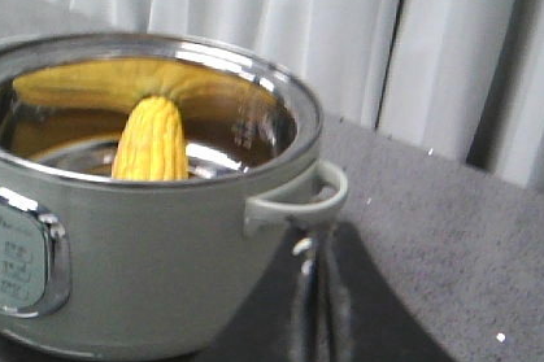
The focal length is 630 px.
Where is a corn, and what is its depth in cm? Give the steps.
Location: (153, 145)
Edges: (121, 138), (183, 138)
Span in the image = 183 − 121 = 62 px
Physical span ≈ 4.3 cm
Depth = focal length × physical span ÷ span in the image = 630 × 4.3 ÷ 62 = 43.7 cm
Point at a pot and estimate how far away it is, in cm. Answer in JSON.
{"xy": [87, 265], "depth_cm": 33.0}
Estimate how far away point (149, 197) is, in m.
0.323
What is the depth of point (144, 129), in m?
0.462
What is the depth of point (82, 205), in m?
0.318
